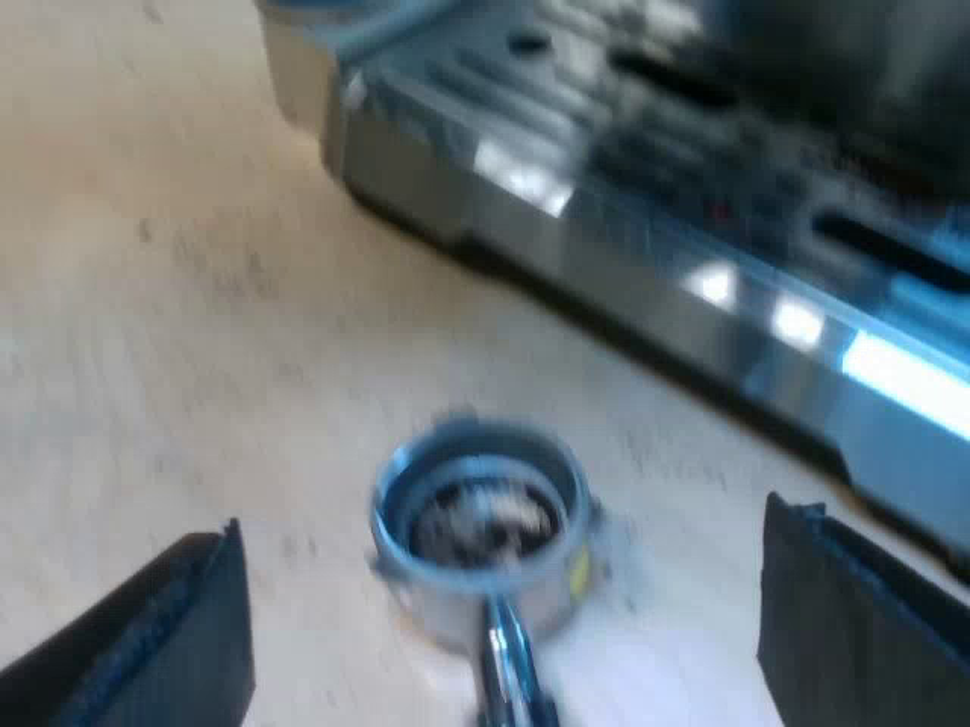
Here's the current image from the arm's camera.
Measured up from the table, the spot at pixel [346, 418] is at 0 cm.
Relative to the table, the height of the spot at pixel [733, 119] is 5 cm.
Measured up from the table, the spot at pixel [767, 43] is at 6 cm.
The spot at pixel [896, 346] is 5 cm above the table.
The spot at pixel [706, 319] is 4 cm above the table.
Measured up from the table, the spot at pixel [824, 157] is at 5 cm.
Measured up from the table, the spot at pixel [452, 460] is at 3 cm.
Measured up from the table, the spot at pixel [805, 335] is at 5 cm.
